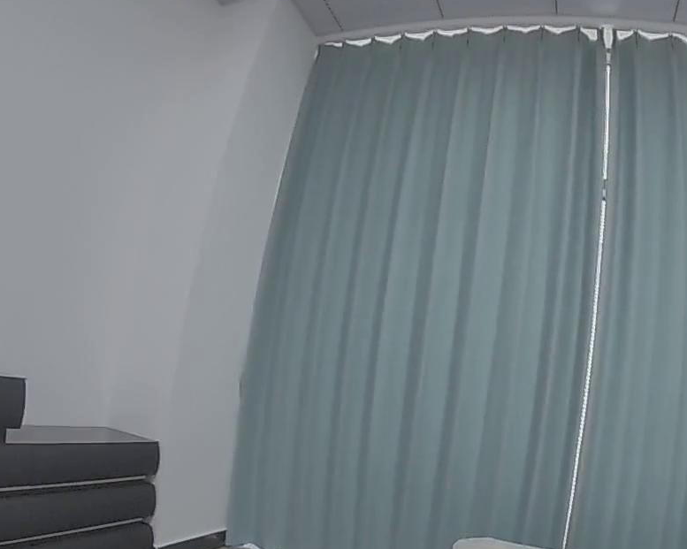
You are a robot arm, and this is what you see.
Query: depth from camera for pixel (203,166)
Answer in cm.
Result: 222.8
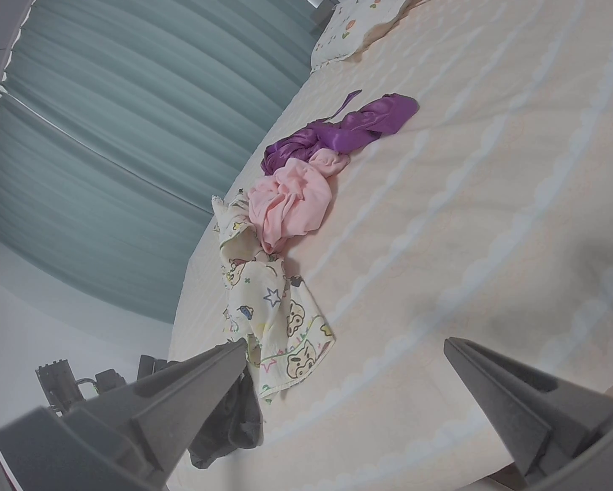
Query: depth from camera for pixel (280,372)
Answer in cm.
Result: 24.0
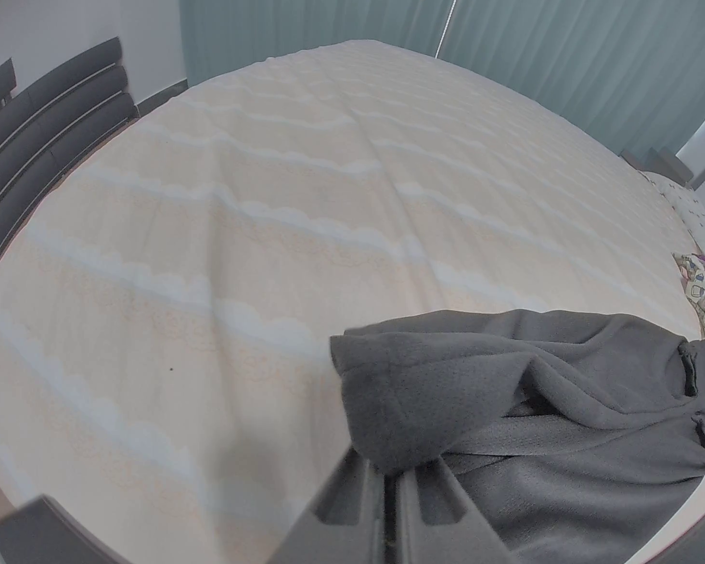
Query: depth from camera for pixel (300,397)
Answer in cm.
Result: 10.6
